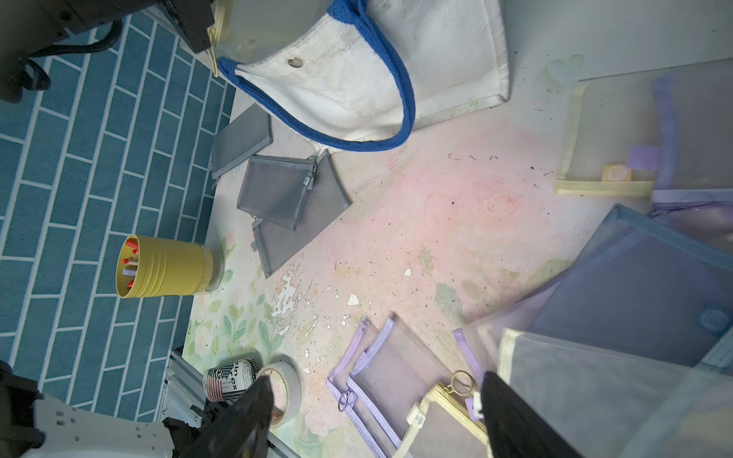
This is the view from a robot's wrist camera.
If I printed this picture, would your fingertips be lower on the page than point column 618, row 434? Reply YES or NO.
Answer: NO
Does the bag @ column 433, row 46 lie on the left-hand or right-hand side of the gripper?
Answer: right
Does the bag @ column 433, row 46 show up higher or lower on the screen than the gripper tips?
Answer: higher
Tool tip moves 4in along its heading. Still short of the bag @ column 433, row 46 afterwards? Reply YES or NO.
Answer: YES
